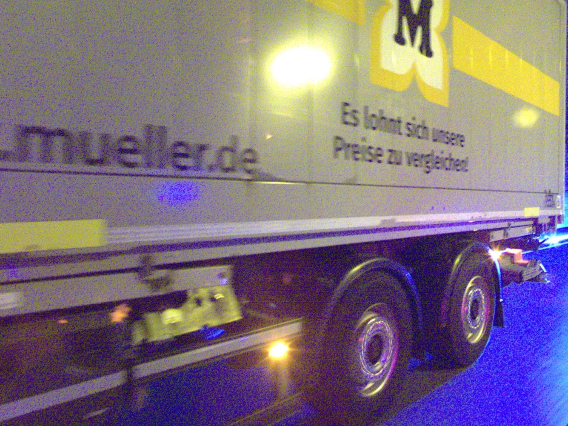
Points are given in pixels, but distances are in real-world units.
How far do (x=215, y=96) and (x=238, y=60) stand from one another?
6.8 inches

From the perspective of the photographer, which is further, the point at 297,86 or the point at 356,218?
the point at 356,218

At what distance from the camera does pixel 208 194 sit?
1.70m

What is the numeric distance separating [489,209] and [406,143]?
4.55 ft

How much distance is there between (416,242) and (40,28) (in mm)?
3220

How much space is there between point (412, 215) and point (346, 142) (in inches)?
33.3

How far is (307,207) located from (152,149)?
0.95m

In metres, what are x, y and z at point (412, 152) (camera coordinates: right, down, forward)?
(0.86, -0.39, 2.88)

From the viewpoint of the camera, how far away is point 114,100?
1.42 meters

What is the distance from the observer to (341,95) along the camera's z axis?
2432 millimetres

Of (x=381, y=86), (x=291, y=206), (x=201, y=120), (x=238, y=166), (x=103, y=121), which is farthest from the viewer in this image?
(x=381, y=86)

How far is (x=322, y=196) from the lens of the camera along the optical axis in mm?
2296

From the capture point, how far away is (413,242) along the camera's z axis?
3748 millimetres

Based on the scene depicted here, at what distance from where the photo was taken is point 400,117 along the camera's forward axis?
8.85 ft

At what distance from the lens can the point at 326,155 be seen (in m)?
2.38

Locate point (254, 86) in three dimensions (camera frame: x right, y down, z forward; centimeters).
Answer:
(-13, -55, 187)

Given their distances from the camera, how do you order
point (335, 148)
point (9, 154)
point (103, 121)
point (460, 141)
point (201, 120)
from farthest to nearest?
1. point (460, 141)
2. point (335, 148)
3. point (201, 120)
4. point (103, 121)
5. point (9, 154)

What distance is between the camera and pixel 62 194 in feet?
4.26

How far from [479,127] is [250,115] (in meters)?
2.59

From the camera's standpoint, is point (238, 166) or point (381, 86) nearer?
point (238, 166)

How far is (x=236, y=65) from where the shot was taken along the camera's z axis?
69.2 inches

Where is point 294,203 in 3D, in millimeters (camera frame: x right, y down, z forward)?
(49, -45, 2073)

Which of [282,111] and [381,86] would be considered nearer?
[282,111]
